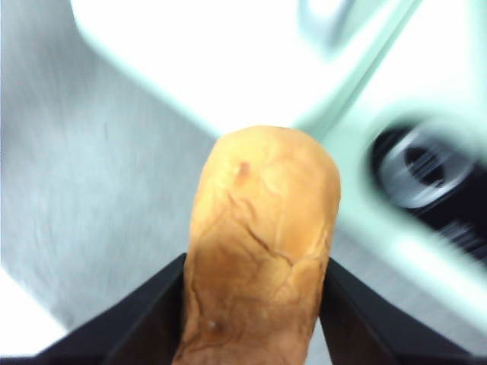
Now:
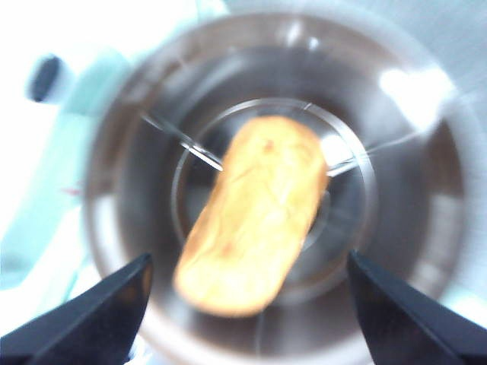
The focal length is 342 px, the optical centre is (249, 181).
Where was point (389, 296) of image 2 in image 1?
on the gripper
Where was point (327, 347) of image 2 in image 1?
out of view
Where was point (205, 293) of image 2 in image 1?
out of view
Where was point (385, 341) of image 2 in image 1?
on the gripper
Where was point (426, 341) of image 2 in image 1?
on the gripper
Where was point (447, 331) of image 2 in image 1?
on the gripper
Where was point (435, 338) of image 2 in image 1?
on the gripper
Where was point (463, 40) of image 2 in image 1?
out of view
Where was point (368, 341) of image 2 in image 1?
on the gripper
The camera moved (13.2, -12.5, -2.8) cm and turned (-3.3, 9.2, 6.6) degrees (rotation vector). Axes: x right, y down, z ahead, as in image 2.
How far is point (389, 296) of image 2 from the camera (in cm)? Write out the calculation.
In image 1: it moves with the camera, so can't triangulate
Depth ≈ 9.0 cm
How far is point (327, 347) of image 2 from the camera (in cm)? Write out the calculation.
In image 1: out of view, so can't triangulate
Depth ≈ 16.9 cm
